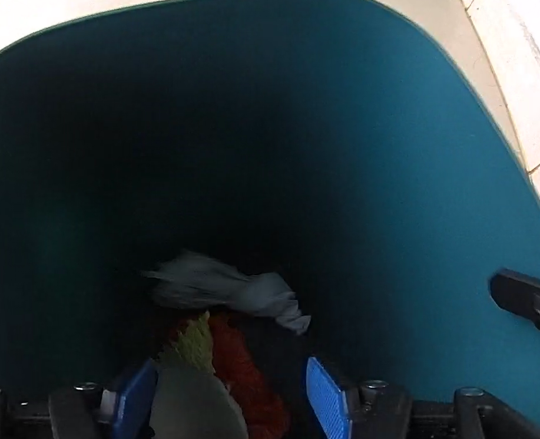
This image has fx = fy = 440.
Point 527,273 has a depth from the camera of 6.8 inches.
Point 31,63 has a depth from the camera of 6.6 inches.
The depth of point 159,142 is 10.3 inches.
